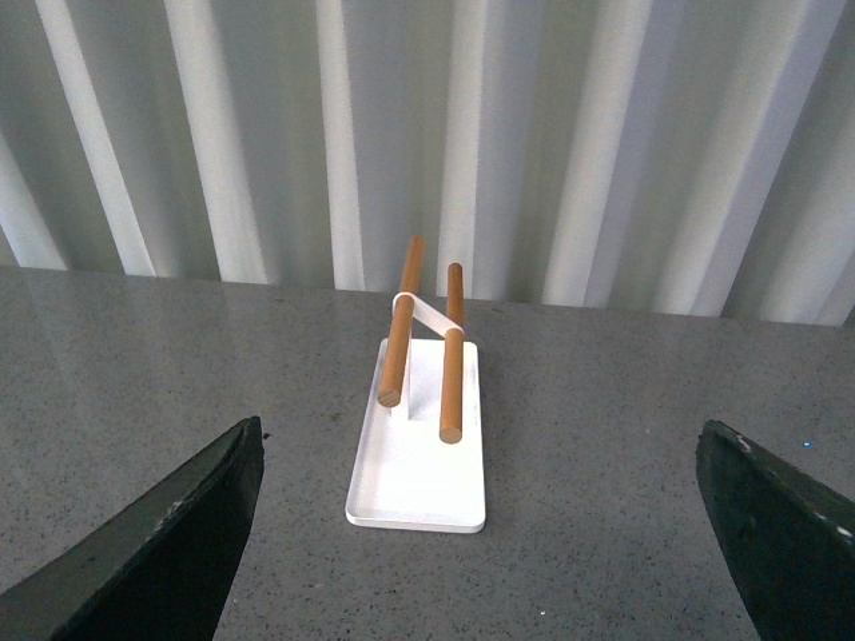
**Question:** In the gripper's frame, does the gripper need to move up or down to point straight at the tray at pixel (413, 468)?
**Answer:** down

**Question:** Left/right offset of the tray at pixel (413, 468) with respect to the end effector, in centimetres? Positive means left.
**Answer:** 2

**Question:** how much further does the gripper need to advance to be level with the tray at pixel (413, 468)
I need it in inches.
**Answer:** 10

